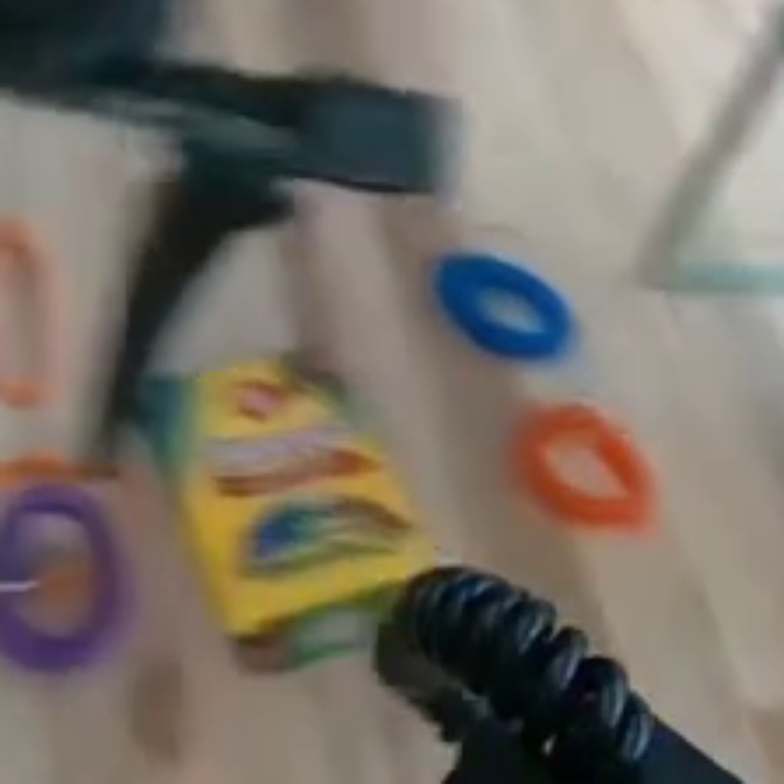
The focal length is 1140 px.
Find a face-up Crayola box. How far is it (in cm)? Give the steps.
Pixel: (309, 544)
Edges: (190, 538), (385, 462)
Size in the image = √((385 − 190)² + (538 − 462)²) = 209 px
Actual size ≈ 7.2 cm
Depth = focal length × actual size ÷ size in the image = 1140 × 7.2 ÷ 209 = 39.3 cm
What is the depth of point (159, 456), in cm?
37.7
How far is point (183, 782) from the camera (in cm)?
32.6
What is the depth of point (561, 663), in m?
0.101
